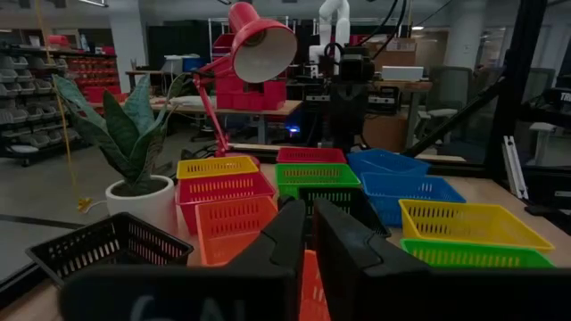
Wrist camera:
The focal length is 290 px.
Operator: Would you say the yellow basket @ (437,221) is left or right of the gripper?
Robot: Right
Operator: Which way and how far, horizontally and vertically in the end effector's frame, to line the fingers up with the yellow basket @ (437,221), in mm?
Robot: 225 mm to the right; 185 mm down
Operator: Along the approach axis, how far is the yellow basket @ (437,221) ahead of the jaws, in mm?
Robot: 299 mm
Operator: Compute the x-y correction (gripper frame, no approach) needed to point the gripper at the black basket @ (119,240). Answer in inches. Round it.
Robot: 10 in to the left; 8 in down
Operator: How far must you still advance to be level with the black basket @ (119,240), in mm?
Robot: 268 mm
